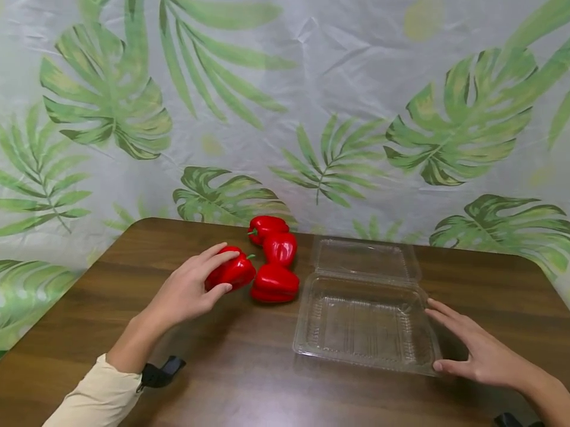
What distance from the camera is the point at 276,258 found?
0.591 m

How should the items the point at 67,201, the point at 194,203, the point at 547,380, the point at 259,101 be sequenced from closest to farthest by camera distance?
1. the point at 547,380
2. the point at 259,101
3. the point at 67,201
4. the point at 194,203

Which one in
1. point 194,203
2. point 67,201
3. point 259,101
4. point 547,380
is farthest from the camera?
point 194,203

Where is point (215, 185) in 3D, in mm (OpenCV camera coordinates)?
(-155, -70, 659)

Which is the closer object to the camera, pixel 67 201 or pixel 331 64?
pixel 331 64

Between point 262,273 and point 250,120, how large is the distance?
1.021 ft

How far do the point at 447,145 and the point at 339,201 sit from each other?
0.243 m

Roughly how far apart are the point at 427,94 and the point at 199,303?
488mm

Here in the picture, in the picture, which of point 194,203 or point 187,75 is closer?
point 187,75

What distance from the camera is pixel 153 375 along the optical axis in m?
0.374

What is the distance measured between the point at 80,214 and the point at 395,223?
66.4 cm

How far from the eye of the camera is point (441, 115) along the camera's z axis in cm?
46.0

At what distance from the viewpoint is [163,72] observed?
0.503 metres

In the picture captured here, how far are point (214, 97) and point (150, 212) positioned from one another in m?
0.402

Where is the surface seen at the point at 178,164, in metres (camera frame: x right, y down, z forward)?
(-0.227, -0.117, 0.636)

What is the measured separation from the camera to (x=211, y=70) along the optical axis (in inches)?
18.90

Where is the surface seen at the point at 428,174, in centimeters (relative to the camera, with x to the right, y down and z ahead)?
(28.1, -8.6, 54.6)

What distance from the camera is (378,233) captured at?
700 mm

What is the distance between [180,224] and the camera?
0.765 meters

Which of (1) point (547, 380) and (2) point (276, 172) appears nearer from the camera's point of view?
(1) point (547, 380)

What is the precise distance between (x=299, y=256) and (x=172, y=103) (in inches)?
16.56

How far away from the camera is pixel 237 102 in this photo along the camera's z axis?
504mm

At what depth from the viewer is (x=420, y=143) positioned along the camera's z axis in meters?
0.498
